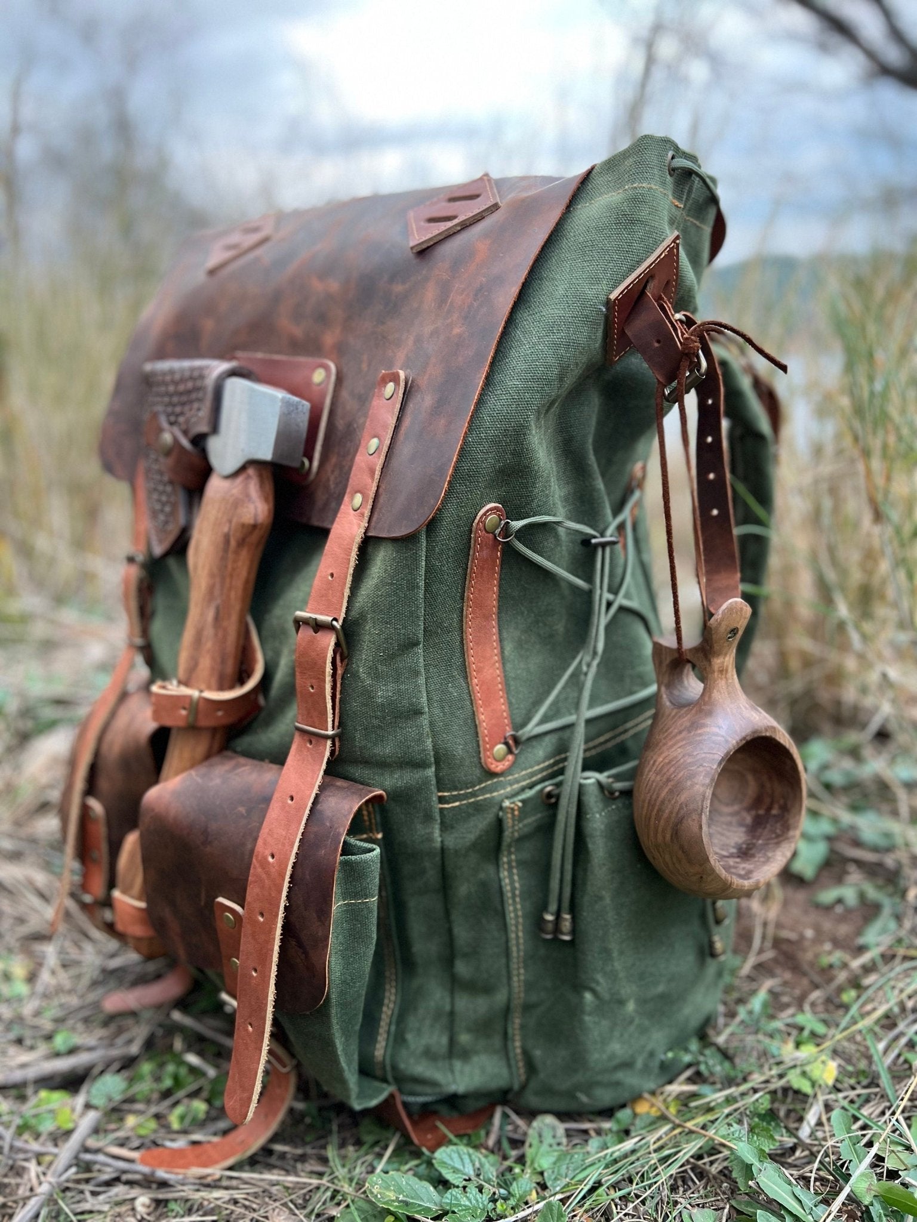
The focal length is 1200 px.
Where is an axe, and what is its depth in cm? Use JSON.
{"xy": [215, 546], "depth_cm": 62.4}
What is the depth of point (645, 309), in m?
0.562
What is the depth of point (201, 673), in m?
0.633
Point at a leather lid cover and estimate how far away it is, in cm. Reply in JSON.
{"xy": [354, 329], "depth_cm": 61.4}
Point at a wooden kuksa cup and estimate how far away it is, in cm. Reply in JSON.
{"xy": [714, 772], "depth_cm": 56.3}
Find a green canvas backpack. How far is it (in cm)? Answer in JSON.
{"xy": [438, 643], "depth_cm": 57.0}
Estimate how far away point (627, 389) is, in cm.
60.9
